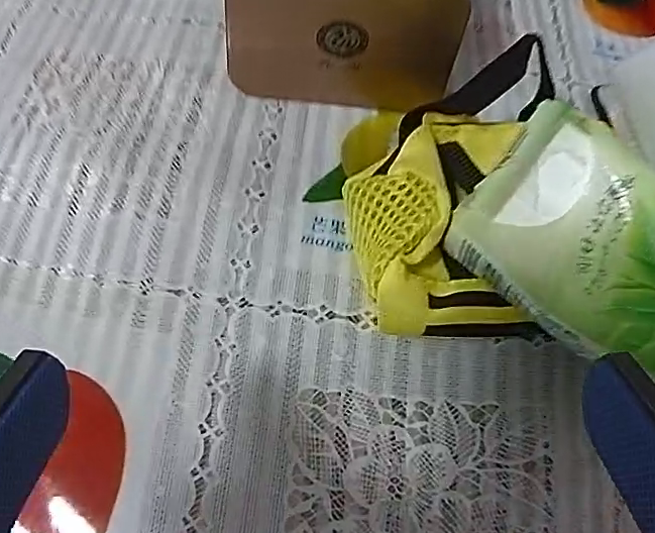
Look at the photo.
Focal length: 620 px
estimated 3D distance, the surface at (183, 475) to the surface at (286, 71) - 141 mm.
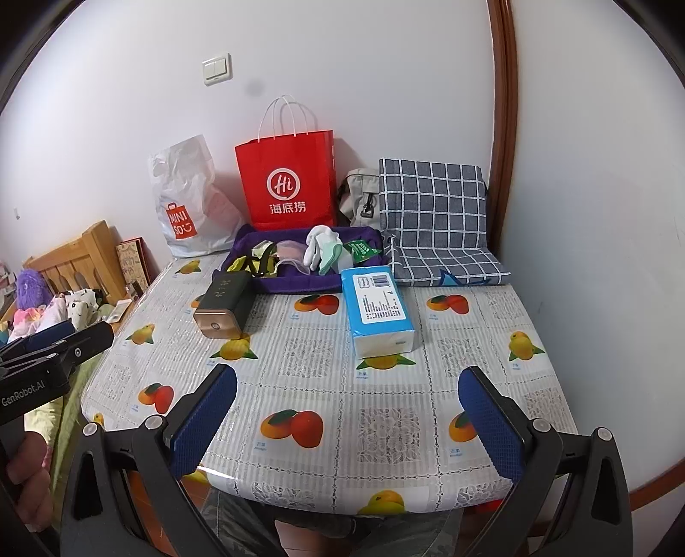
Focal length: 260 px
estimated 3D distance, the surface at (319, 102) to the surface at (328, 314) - 557 mm.
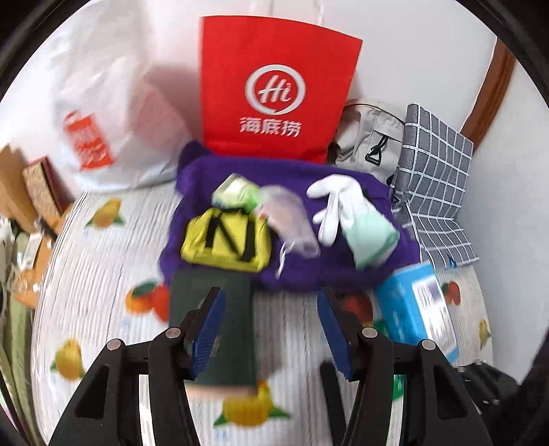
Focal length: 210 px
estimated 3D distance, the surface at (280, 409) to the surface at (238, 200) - 276 mm.
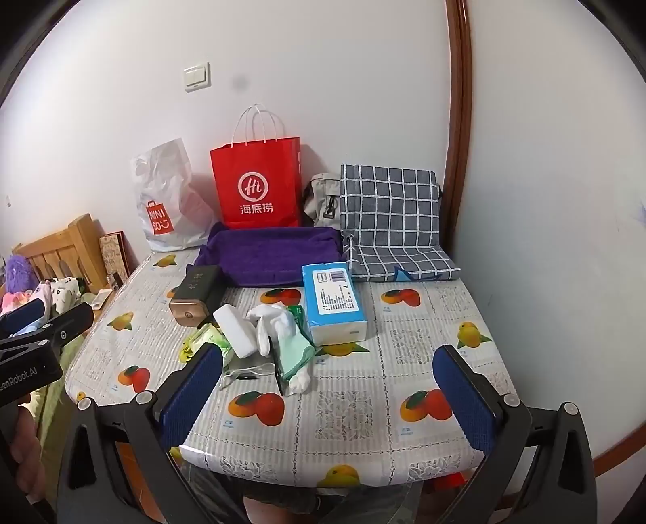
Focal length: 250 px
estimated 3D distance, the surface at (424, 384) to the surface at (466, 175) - 655 mm.
